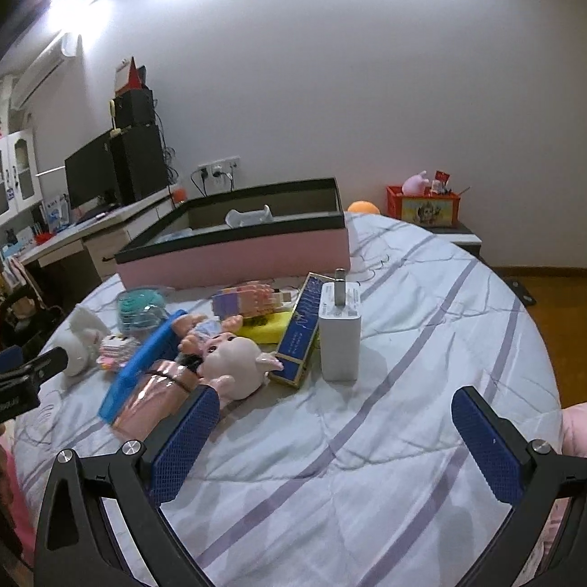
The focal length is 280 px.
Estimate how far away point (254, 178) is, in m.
1.266
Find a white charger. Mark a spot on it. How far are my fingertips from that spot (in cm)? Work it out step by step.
Where the fingertips would meet: pixel (335, 386), depth ≈ 12.9 cm
White charger: pixel (340, 316), depth ≈ 14.6 cm
Ahead = object depth − fingertip depth = 14.6 − 12.9 = 1.7 cm
Right of the fingertips ≈ 0.2 cm
Down from the fingertips ≈ -3.3 cm
Total distance = √(ahead² + right² + down²) = √(1.7² + 0.2² + (-3.3)²) = 3.7 cm
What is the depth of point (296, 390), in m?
0.162
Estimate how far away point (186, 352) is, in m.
0.151
